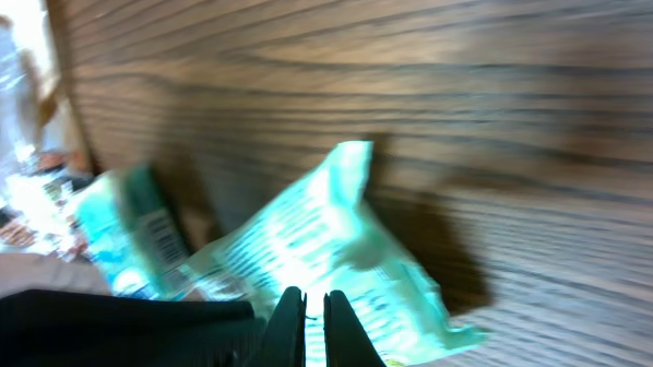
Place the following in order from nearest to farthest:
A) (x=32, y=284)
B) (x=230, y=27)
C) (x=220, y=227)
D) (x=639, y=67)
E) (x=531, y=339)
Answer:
(x=639, y=67) → (x=531, y=339) → (x=230, y=27) → (x=220, y=227) → (x=32, y=284)

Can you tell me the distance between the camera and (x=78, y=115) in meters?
0.225

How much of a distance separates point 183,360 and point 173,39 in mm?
134

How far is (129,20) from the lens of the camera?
0.173 metres

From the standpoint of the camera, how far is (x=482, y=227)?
0.375 ft

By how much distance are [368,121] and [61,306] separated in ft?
0.375

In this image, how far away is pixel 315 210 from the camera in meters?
0.118

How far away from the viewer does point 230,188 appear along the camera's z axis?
6.70 inches

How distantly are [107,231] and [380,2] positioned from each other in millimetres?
180

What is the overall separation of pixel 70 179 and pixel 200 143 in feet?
0.327

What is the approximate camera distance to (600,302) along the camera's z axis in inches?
4.05

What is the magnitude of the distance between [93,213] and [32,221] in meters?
0.083

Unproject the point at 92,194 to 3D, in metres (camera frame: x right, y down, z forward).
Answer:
(-0.127, 0.006, 0.190)

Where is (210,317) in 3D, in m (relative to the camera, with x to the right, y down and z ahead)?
(-0.043, 0.049, 0.131)

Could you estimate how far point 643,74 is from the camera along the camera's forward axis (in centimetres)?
8.4

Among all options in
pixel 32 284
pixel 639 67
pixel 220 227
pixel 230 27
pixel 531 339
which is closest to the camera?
pixel 639 67

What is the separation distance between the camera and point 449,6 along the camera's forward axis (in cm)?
10.0

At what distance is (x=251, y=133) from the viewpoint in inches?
6.04

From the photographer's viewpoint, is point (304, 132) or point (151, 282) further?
point (151, 282)

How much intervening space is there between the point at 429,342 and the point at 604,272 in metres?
0.054

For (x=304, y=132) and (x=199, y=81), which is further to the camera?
(x=199, y=81)

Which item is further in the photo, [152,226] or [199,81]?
[152,226]

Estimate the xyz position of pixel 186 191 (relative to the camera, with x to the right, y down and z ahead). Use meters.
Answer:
(-0.075, 0.004, 0.189)
